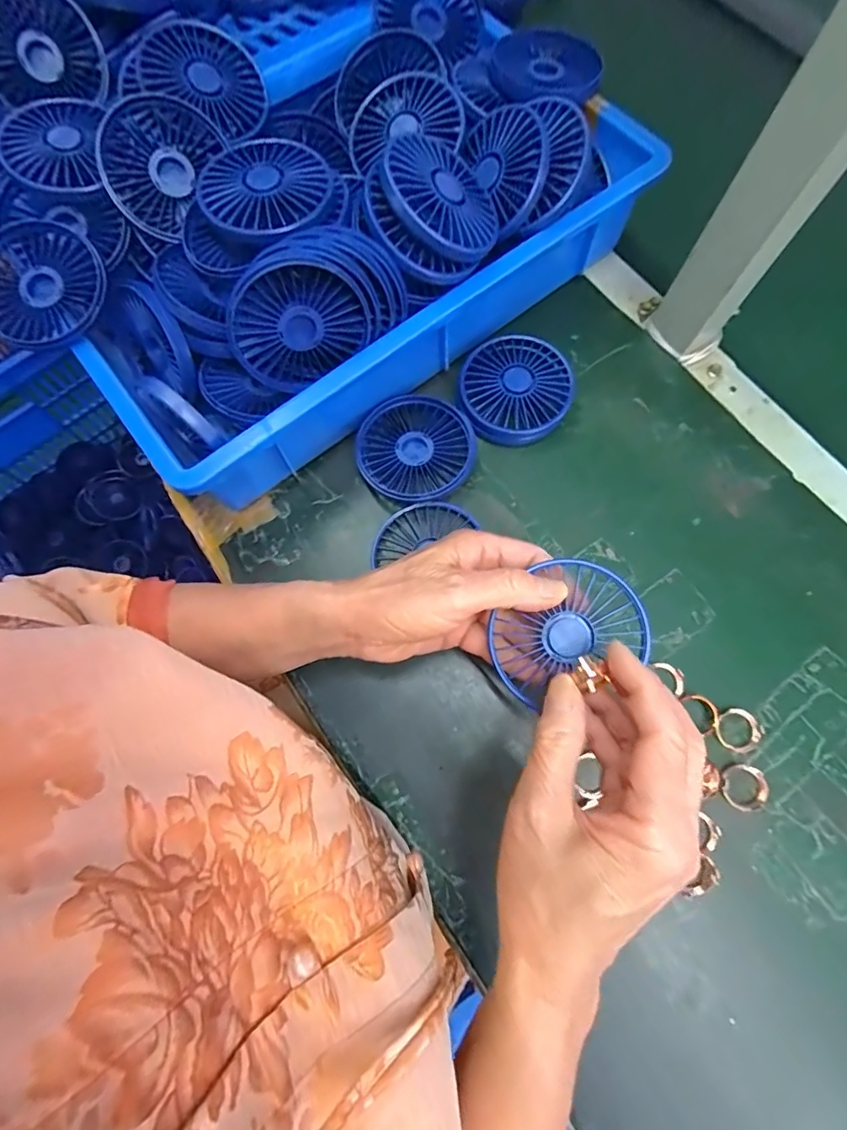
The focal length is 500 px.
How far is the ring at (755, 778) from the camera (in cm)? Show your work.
Opposite edges: (744, 763), (744, 812)
True size ≈ 3.2 cm
Size in the image = 812 − 763 = 49 px
Distance from the camera = focal length × true size / size in the image = 500 × 3.2 / 49 = 32.7 cm
